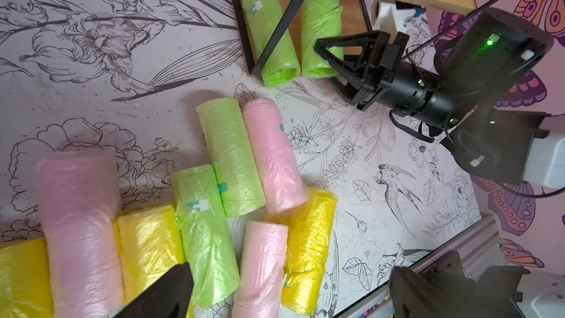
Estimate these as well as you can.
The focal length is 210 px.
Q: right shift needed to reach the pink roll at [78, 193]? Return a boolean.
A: False
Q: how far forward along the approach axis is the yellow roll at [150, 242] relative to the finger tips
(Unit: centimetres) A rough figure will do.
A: 8 centimetres or so.
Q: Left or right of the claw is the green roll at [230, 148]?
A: Left, as far as I can tell.
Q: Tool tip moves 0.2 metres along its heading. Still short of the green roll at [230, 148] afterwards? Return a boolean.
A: False
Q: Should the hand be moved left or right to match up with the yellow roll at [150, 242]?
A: Easy: left.
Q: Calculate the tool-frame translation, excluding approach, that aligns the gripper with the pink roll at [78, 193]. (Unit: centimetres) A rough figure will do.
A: To line the gripper up with the pink roll at [78, 193] in its own frame, it should move 18 centimetres to the left and 2 centimetres down.
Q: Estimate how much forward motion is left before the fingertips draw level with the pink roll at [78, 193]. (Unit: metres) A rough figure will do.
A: The pink roll at [78, 193]: 0.09 metres.
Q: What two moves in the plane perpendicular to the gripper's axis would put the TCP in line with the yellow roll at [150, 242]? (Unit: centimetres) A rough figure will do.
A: You'd move 13 centimetres to the left and 7 centimetres down.
